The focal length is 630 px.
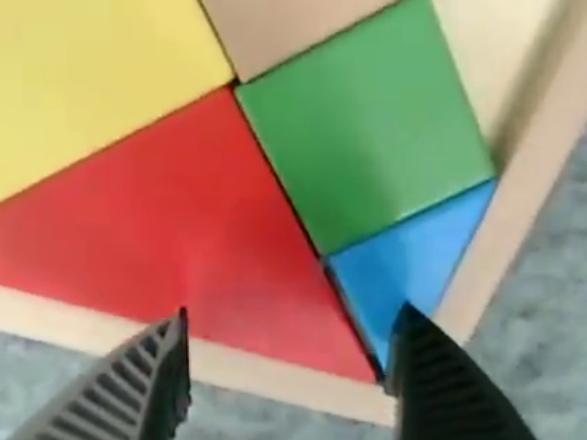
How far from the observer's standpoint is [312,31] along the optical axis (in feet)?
0.342

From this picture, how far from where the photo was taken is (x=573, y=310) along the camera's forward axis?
5.44 inches

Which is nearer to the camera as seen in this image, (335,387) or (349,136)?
(349,136)

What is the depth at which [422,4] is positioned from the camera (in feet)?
0.344

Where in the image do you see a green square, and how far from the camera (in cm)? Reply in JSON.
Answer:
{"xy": [364, 122], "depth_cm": 11.0}

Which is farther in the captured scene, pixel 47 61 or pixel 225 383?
pixel 225 383

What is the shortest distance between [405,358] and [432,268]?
2.1 cm

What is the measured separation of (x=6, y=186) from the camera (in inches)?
4.36

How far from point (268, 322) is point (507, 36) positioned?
0.069 meters

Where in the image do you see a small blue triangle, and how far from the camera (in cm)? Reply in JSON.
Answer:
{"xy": [412, 268], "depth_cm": 12.1}

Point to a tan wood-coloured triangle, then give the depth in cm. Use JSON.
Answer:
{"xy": [267, 4], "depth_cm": 10.2}

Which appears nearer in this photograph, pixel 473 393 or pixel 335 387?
pixel 473 393

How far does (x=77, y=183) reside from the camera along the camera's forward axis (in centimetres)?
11.1

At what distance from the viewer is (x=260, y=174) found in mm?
112

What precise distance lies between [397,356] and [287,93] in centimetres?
5.0

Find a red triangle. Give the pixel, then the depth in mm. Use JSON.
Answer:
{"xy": [169, 240], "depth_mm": 116}

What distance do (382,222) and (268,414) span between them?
0.183 feet

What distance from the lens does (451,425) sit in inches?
3.62

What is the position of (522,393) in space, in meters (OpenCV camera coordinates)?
(0.052, 0.040, 0.145)

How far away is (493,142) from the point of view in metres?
0.122

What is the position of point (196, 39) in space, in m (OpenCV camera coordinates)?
(-0.016, -0.030, 0.104)

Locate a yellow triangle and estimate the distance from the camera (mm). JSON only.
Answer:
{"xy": [58, 46], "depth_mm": 103}
